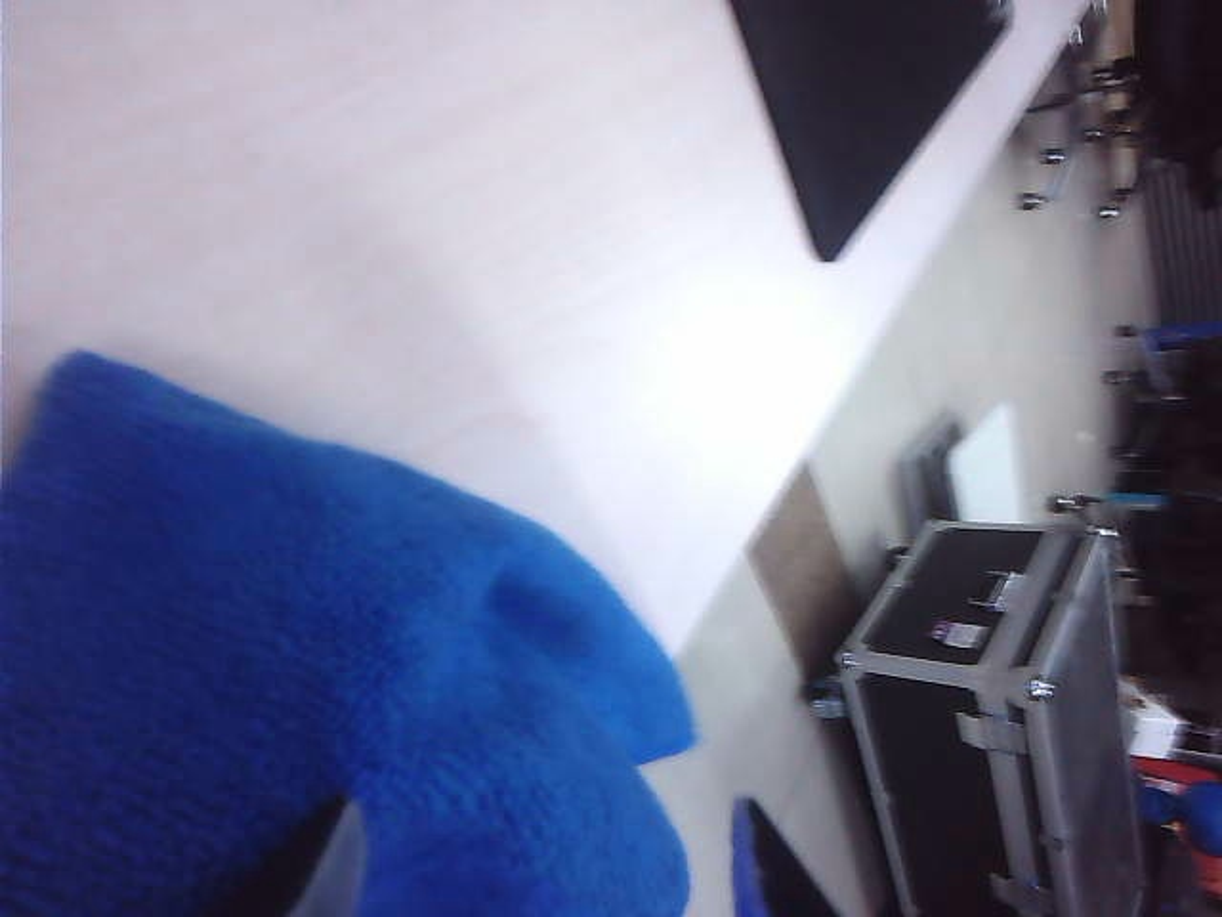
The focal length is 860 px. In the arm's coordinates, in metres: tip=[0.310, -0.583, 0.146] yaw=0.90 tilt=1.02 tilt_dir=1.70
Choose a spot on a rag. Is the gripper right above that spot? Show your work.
Rag: at (287, 648)
Where the gripper would land: (360, 760)
Error right in the image ≈ -0.007 m
Error up in the image ≈ 0.015 m
Image right, in the arm's axes = (cos(yaw), sin(yaw)) = (cos(0.90), sin(0.90)) = (0.622, 0.783)
Image up, in the arm's axes = (-sin(yaw), cos(yaw)) = (-0.783, 0.622)
Move = error right · image right + error up · image up = -0.007 · (0.622, 0.783) + 0.015 · (-0.783, 0.622) = (-0.016, 0.004) m
Target = tip + move = (0.310, -0.583) + (-0.016, 0.004) = (0.294, -0.579) m
Distance to move = √((-0.016)² + 0.004²) = 0.016 m
Lined up (within 0.02 m)? 0.016 < 0.02, so yes
